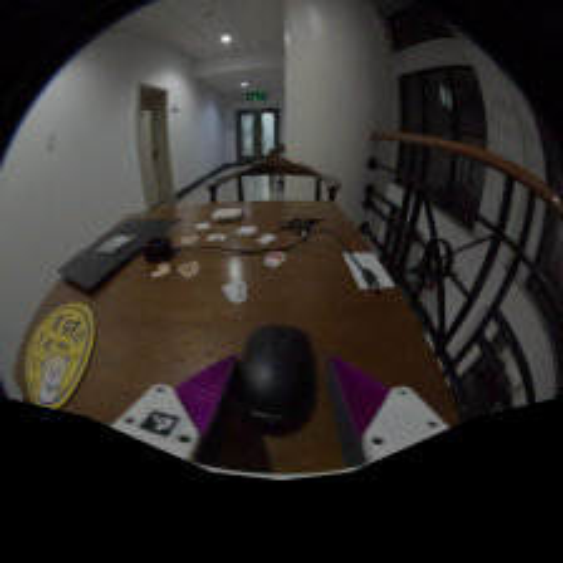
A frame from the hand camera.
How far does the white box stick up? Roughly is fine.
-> 2 cm
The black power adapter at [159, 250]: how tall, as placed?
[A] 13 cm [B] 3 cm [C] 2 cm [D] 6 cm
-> [B] 3 cm
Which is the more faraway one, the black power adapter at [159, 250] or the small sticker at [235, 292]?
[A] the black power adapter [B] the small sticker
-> [A] the black power adapter
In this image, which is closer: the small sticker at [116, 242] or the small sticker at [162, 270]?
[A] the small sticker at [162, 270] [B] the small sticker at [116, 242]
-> [A] the small sticker at [162, 270]
